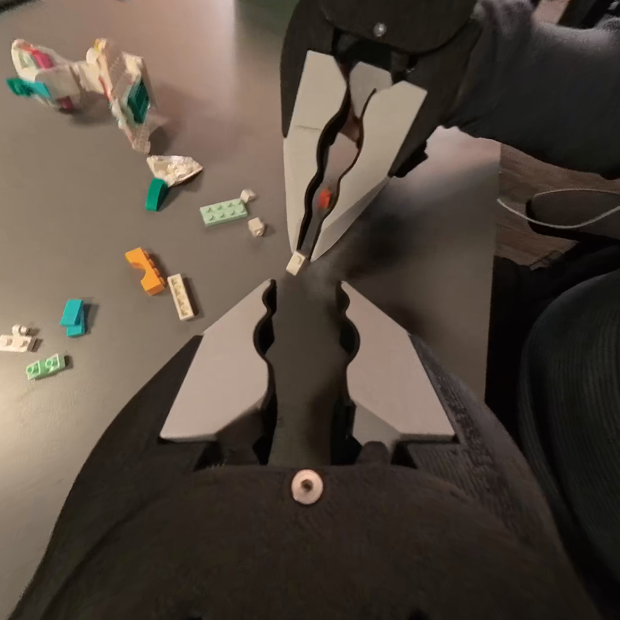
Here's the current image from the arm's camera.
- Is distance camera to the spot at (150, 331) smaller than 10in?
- yep
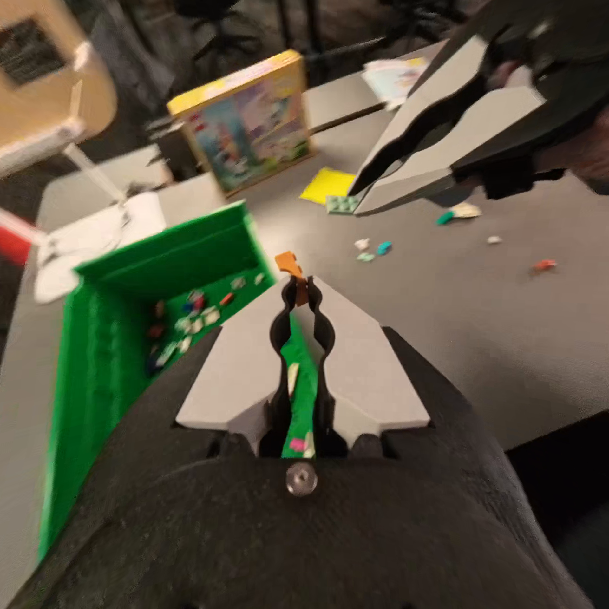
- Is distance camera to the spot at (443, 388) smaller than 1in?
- nope
